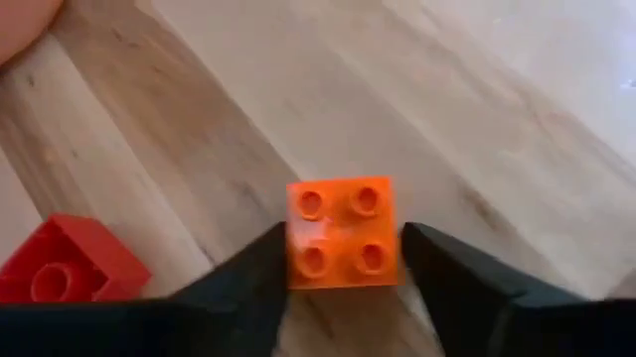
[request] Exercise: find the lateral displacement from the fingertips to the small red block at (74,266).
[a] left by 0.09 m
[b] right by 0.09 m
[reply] a
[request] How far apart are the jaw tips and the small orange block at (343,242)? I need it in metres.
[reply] 0.02 m
